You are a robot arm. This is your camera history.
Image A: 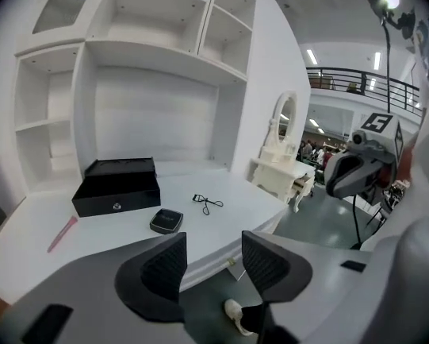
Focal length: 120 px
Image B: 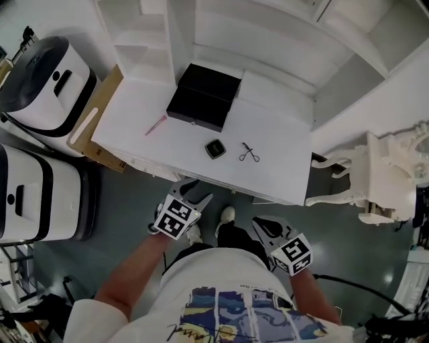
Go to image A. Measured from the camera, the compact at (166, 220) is 255 mm away.
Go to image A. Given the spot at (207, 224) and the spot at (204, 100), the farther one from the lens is the spot at (204, 100).
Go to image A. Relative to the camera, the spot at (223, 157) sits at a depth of 731 mm.
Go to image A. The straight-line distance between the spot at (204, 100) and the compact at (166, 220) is 702 mm.
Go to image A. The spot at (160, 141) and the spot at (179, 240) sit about 646 mm from each other.
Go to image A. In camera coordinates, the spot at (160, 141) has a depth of 627 mm.
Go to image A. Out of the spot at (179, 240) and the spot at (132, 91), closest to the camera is the spot at (179, 240).
